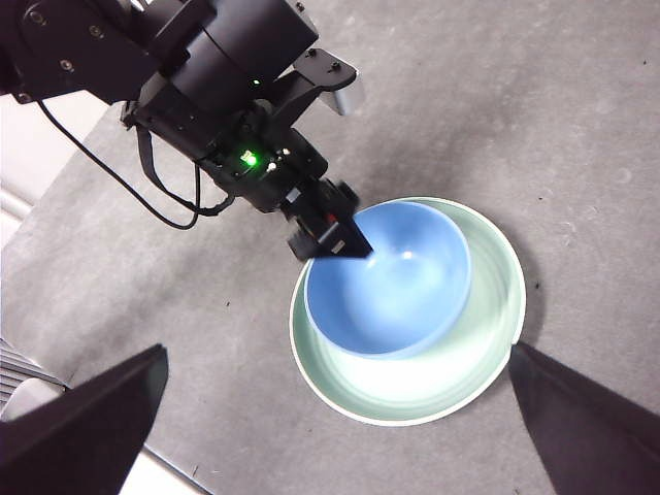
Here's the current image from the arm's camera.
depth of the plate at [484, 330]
About 36.2 cm.
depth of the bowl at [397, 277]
About 41.1 cm.
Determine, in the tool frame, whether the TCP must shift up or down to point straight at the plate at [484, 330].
Down.
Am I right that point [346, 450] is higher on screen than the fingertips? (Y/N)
N.
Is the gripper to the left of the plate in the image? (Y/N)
Y.
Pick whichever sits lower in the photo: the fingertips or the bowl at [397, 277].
The fingertips.
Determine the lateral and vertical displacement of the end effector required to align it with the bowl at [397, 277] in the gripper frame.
5.2 cm right and 10.3 cm down.
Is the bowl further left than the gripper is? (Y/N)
N.
